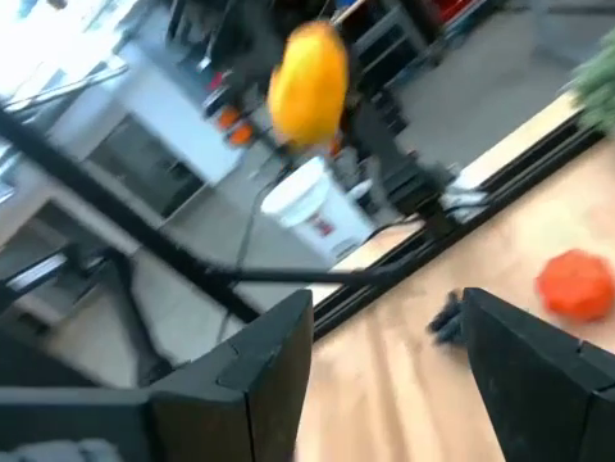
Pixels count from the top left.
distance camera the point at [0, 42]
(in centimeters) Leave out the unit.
384.9
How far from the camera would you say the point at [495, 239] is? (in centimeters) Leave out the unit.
60.7
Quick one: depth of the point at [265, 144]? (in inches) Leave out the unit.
102.5
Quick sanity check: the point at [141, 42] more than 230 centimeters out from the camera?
yes
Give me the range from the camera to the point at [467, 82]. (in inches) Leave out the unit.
126.2
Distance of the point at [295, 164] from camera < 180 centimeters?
no
